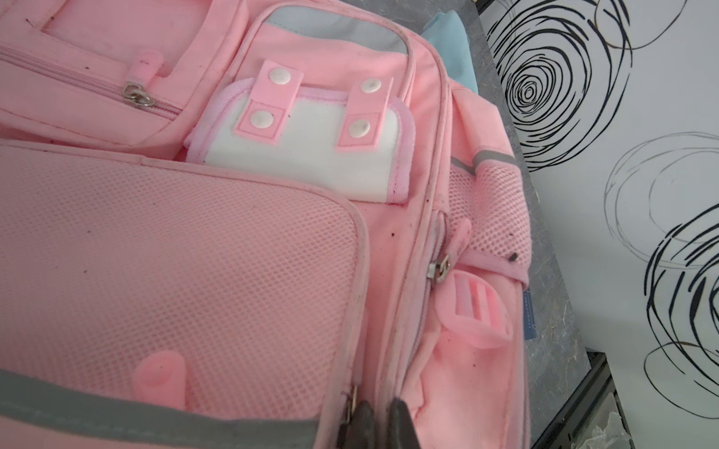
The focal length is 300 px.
Which one is closer to the lens, pixel x=399, y=141 or pixel x=330, y=249, in this image?
=> pixel x=330, y=249
Which one is closer to the lens, pixel x=342, y=398 or pixel x=483, y=143, in this image?
=> pixel x=342, y=398
Which one is closer to the lens, pixel x=161, y=183 or pixel x=624, y=0, in this image?
=> pixel x=161, y=183
